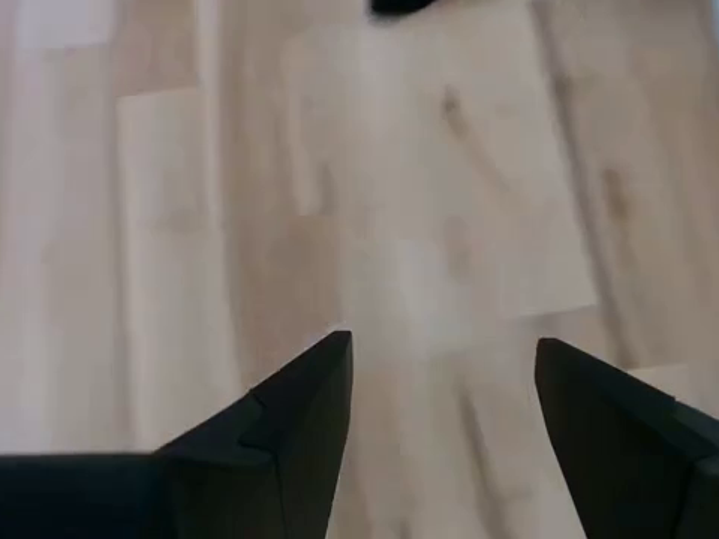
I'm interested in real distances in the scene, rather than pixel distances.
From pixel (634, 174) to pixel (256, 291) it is 19.4 centimeters.
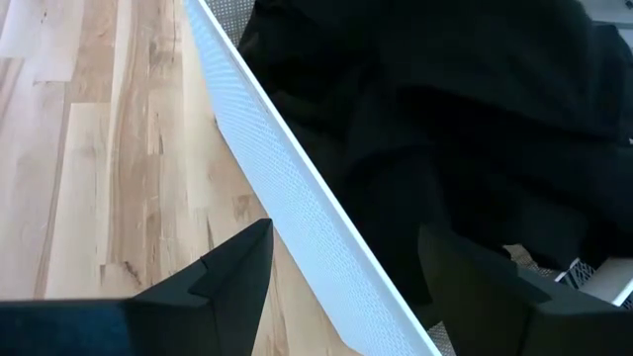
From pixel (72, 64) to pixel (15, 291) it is 28.9 centimeters.
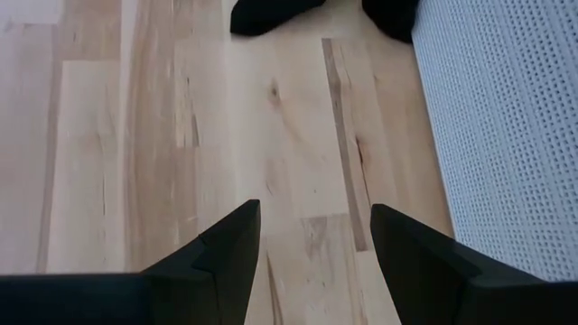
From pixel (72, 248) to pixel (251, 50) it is 21.3 centimeters.
